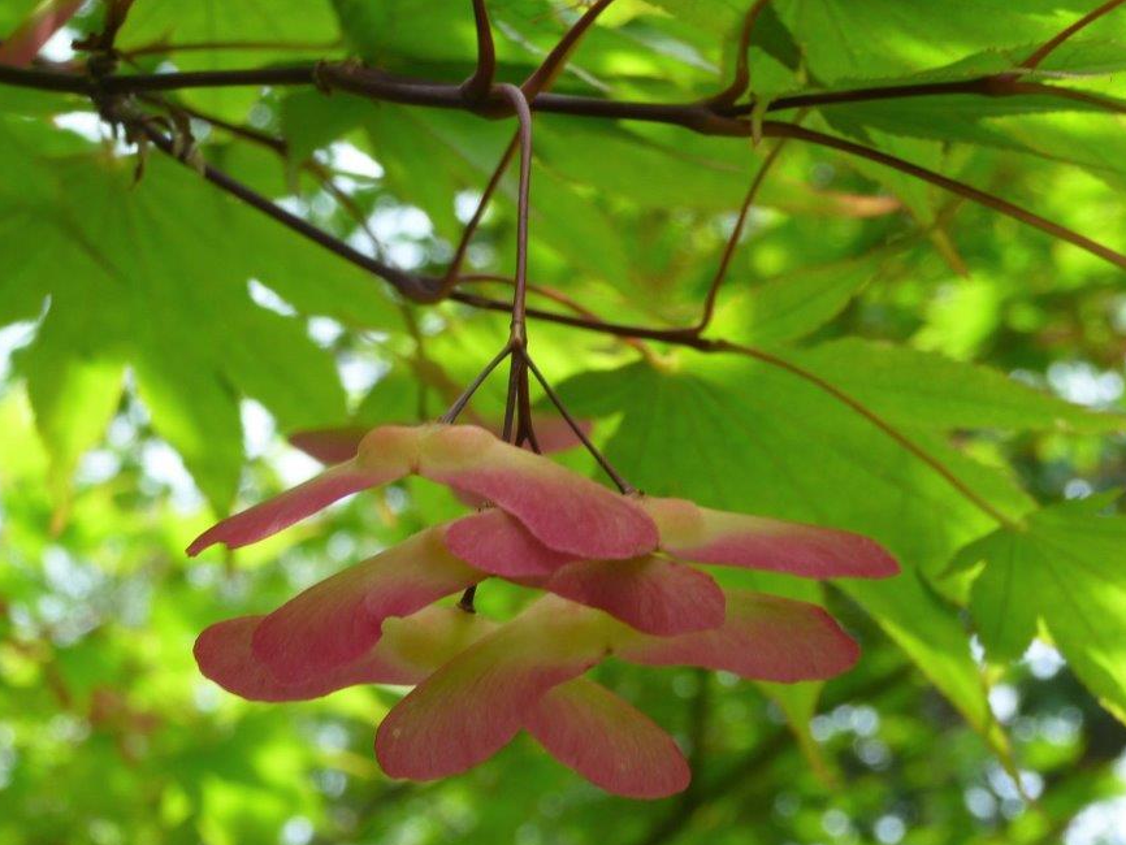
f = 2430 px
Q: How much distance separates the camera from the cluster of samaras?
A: ~8.3 inches.
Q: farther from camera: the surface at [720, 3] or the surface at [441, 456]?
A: The surface at [720, 3].
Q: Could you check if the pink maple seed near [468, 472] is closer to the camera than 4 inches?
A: Nope.
